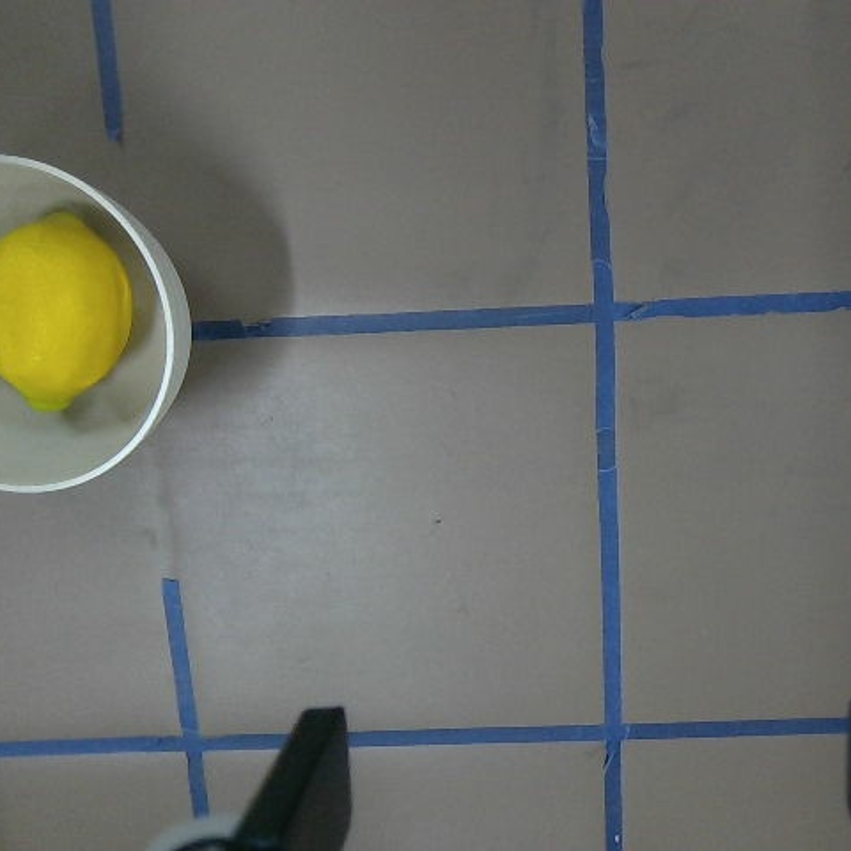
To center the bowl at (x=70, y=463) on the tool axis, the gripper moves 0.233 m to the left and 0.014 m up.
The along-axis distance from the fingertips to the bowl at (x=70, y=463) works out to 0.235 m.
